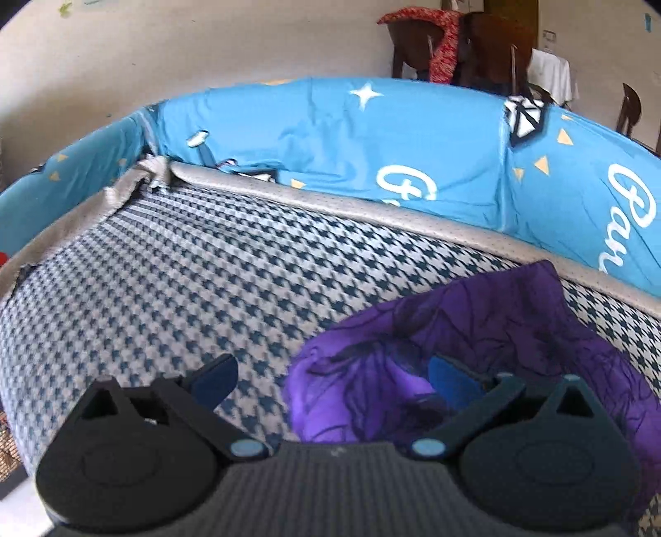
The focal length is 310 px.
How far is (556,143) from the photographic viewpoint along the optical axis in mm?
258

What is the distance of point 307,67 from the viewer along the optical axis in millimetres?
1177

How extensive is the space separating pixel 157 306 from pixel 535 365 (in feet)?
1.21

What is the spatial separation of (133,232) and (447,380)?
1.618 feet

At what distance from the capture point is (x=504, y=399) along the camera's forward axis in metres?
0.07

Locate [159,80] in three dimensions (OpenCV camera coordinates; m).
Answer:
(-0.651, -0.748, 0.800)

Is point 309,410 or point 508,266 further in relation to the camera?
point 508,266

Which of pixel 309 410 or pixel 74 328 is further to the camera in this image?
pixel 74 328

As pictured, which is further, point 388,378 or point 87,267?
point 87,267

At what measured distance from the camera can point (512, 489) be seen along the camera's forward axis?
4.2 centimetres

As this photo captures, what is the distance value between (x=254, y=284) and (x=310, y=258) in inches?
2.66

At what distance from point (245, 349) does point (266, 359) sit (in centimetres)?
2.4

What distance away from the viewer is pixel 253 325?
0.921 ft

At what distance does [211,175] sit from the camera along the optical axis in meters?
0.49

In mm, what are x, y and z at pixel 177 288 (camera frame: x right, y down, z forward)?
(-183, 5, 322)

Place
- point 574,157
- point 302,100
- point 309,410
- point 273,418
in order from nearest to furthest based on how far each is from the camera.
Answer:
point 309,410, point 273,418, point 574,157, point 302,100

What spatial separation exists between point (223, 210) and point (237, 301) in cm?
19.6

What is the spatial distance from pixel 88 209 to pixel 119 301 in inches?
12.58

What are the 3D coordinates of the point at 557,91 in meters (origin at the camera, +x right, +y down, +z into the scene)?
(1.187, -1.042, 1.083)

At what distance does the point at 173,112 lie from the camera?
1.687 feet

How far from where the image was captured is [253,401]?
22.5 cm

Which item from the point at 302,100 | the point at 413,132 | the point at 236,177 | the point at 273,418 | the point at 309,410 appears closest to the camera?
the point at 309,410

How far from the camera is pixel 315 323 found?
10.93 inches
